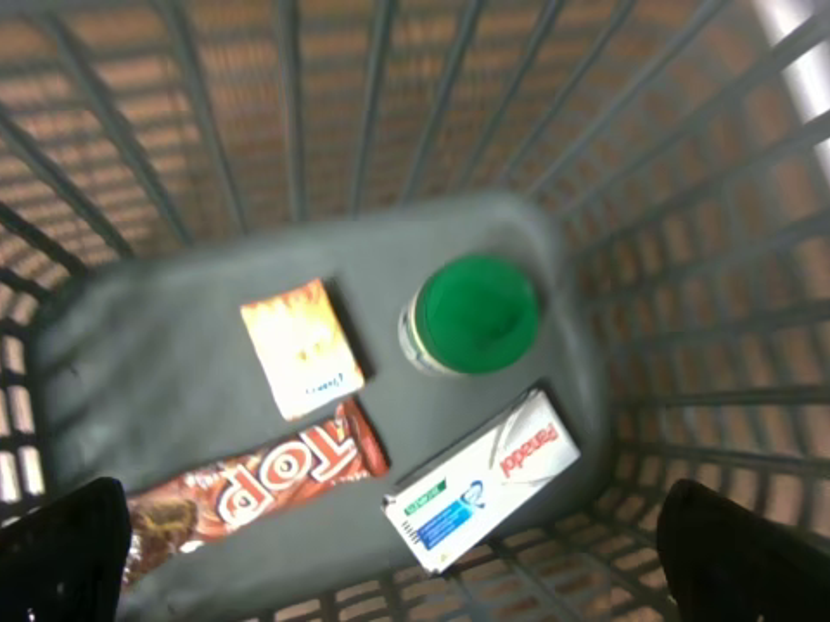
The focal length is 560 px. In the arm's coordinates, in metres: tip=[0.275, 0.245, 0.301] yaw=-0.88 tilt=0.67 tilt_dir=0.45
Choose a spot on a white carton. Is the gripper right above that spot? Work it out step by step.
White carton: at (460, 495)
Spot straight below the gripper: (313, 445)
Offset right in the image ≈ 0.088 m
Offset up in the image ≈ -0.029 m
Image right, in the arm's axes = (cos(yaw), sin(yaw)) = (cos(-0.88), sin(-0.88)) = (0.637, -0.771)
Image up, in the arm's axes = (-sin(yaw), cos(yaw)) = (0.771, 0.637)
Move = offset right × image right + offset up × image up = 0.088 × (0.637, -0.771) + (-0.029) × (0.771, 0.637) = (0.034, -0.086) m
Goal = tip + move = (0.275, 0.245) + (0.034, -0.086) = (0.309, 0.159) m
Distance to move = √(0.034² + (-0.086)²) = 0.092 m
Lined up (within 0.02 m)? 0.092 ≥ 0.02, so no
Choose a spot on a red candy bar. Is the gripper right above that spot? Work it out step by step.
Red candy bar: at (191, 510)
Spot straight below the gripper: (313, 445)
Offset right in the image ≈ -0.070 m
Offset up in the image ≈ -0.038 m
Image right, in the arm's axes = (cos(yaw), sin(yaw)) = (cos(-0.88), sin(-0.88)) = (0.637, -0.771)
Image up, in the arm's axes = (-sin(yaw), cos(yaw)) = (0.771, 0.637)
Move = offset right × image right + offset up × image up = -0.070 × (0.637, -0.771) + (-0.038) × (0.771, 0.637) = (-0.074, 0.030) m
Goal = tip + move = (0.275, 0.245) + (-0.074, 0.030) = (0.201, 0.275) m
Distance to move = √((-0.074)² + 0.030²) = 0.080 m
Lined up (within 0.02 m)? 0.080 ≥ 0.02, so no
